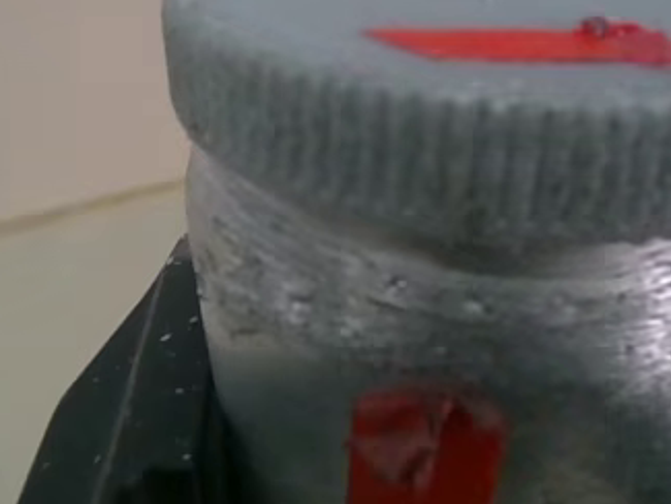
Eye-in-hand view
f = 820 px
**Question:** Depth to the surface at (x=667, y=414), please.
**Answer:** approximately 5.8 cm

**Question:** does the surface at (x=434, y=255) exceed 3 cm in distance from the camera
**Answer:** yes

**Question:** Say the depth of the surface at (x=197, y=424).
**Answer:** approximately 6.2 cm

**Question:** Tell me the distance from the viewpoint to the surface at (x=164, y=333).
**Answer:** approximately 7.0 cm

